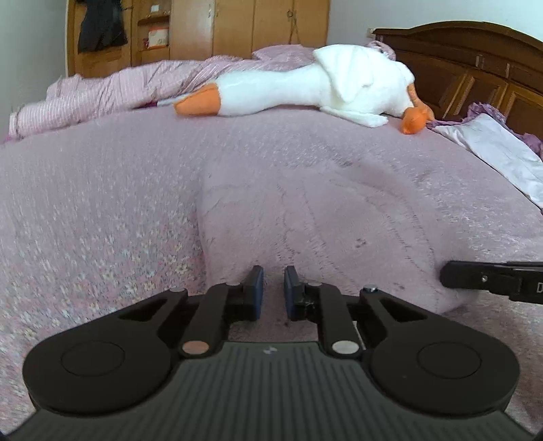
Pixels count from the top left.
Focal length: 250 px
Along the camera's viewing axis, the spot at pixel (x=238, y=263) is 15.3 cm out.
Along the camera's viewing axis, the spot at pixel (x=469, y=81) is 84.3 cm out.
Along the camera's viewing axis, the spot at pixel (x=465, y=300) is 14.0 cm out.
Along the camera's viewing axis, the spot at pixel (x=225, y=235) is 17.2 cm out.
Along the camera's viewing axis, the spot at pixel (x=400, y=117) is 86.7 cm out.
